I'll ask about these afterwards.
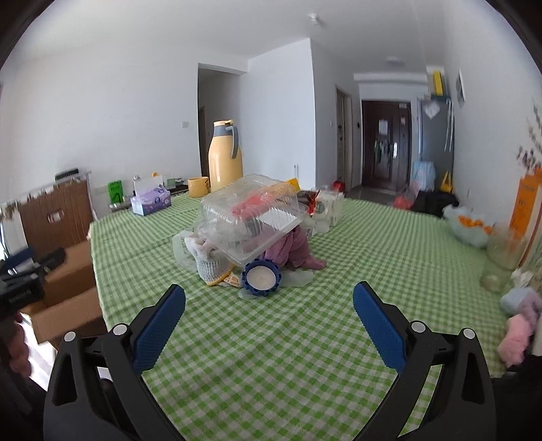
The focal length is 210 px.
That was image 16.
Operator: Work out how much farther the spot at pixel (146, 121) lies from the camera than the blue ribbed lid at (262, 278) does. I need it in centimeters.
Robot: 190.4
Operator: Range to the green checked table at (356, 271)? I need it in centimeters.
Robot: 31.7
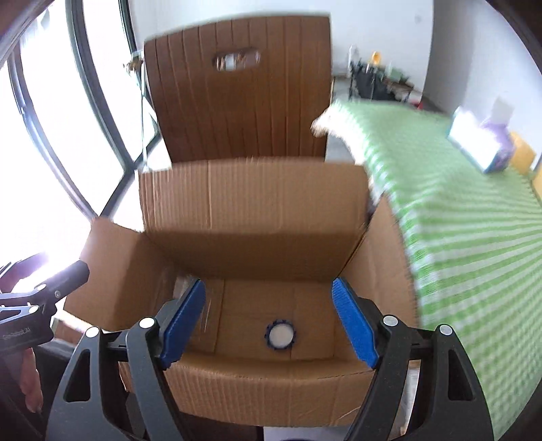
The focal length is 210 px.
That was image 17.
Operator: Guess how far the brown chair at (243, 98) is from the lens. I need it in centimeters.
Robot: 37.2
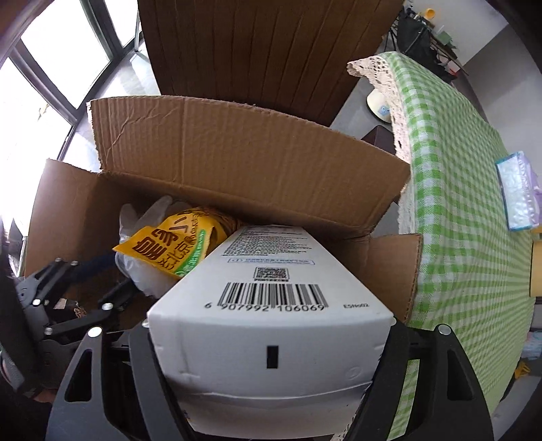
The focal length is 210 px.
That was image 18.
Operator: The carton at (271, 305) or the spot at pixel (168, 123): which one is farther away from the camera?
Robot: spot at pixel (168, 123)
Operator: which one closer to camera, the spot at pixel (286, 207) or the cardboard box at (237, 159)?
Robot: cardboard box at (237, 159)
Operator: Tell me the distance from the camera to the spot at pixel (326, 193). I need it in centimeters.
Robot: 15.5
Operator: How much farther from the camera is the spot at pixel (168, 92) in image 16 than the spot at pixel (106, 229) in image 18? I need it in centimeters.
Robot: 210.4
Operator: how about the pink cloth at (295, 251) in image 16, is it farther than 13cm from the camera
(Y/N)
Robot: Y
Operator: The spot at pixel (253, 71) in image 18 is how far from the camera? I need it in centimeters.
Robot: 29.8
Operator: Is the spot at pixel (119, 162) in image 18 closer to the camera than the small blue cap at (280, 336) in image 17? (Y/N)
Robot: Y
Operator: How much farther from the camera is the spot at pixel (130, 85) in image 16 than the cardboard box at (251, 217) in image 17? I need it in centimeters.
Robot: 158.1
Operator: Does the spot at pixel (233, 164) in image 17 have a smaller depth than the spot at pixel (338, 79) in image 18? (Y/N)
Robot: Y
